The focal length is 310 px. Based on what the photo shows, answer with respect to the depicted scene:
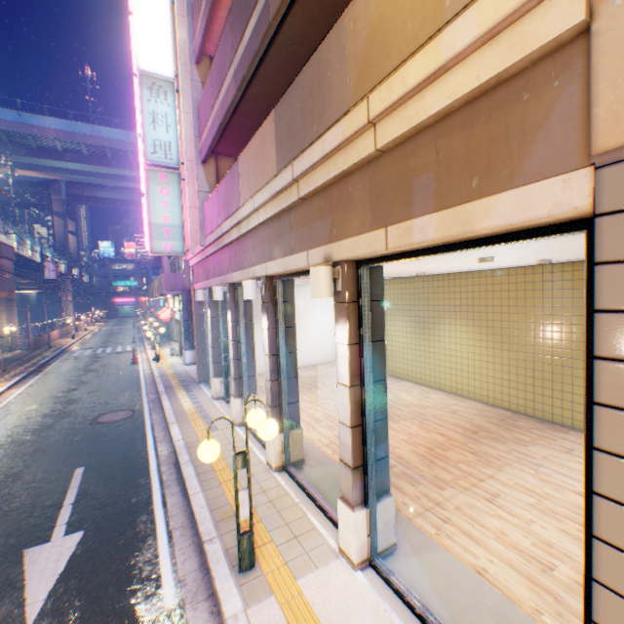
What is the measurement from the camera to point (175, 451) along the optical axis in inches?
321

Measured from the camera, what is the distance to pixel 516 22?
2.05 m

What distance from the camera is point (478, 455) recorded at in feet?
23.3

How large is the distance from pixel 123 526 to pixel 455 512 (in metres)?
5.87

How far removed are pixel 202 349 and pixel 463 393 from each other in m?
10.9

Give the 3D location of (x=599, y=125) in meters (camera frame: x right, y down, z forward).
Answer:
(1.64, -1.06, 1.78)

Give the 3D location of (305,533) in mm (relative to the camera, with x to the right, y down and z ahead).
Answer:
(-101, 3544, 4984)

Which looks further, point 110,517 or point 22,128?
point 22,128

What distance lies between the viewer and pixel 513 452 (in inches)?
282

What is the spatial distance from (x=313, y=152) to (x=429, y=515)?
19.8ft

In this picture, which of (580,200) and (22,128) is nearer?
(580,200)

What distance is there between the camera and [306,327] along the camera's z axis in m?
16.9

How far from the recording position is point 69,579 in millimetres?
4570

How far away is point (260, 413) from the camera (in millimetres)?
4559

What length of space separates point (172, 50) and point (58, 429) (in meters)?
14.7

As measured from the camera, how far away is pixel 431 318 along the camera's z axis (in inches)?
472

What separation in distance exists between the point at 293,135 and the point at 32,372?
22465 mm

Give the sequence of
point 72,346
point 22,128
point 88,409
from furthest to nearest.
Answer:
1. point 22,128
2. point 72,346
3. point 88,409

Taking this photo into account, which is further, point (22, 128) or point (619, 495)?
point (22, 128)

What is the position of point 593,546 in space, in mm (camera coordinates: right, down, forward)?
(1734, 1446, 1924)

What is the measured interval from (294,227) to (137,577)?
579cm

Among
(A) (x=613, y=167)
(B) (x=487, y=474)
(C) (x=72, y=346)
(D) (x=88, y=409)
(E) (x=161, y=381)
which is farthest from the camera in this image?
(C) (x=72, y=346)

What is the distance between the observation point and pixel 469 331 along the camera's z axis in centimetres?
1066
